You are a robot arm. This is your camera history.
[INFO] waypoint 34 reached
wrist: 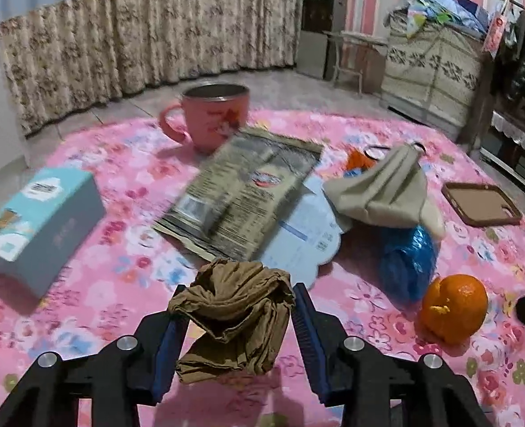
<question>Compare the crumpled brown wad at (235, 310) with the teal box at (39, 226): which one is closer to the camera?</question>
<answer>The crumpled brown wad</answer>
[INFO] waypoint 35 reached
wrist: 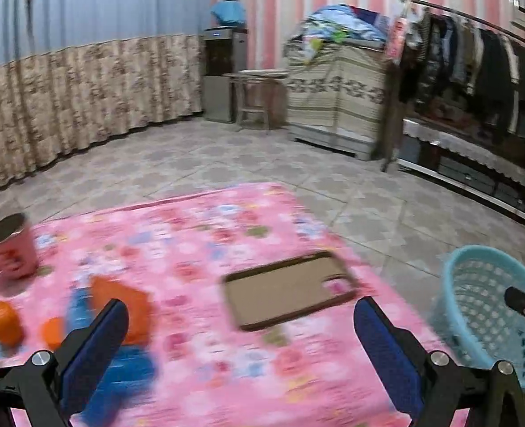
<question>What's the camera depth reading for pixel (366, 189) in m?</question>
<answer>1.587 meters</answer>
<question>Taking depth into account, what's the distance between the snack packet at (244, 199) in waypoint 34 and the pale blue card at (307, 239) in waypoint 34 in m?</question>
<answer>0.052 meters</answer>
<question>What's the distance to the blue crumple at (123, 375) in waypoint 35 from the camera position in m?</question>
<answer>0.172 meters</answer>
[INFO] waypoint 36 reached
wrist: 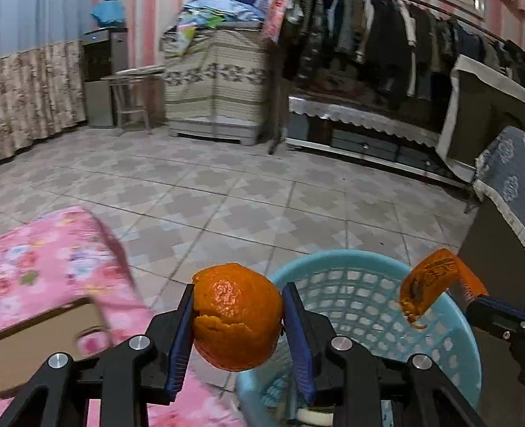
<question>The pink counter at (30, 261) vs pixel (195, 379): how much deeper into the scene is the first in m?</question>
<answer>0.063 meters</answer>
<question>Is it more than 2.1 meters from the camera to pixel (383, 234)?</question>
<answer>No</answer>
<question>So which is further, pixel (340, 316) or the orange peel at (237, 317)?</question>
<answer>Pixel (340, 316)</answer>
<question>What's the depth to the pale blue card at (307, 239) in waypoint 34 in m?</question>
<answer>0.192 meters</answer>
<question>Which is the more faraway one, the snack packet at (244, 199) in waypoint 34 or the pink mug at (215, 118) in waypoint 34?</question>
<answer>The pink mug</answer>
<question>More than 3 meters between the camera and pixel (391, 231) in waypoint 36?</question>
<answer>No</answer>
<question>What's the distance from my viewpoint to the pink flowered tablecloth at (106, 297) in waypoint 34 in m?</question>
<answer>0.162 meters</answer>
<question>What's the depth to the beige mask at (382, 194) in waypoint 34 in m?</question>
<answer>0.185 meters</answer>
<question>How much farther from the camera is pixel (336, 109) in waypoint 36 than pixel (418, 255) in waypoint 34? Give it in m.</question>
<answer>1.603 meters</answer>
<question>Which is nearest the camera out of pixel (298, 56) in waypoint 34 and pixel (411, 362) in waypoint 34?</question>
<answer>Pixel (411, 362) in waypoint 34</answer>
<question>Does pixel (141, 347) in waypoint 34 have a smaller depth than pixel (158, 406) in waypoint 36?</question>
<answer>Yes</answer>
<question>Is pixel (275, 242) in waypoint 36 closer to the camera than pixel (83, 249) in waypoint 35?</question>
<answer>No</answer>
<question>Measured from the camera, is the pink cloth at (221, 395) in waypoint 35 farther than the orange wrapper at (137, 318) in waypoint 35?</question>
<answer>No</answer>
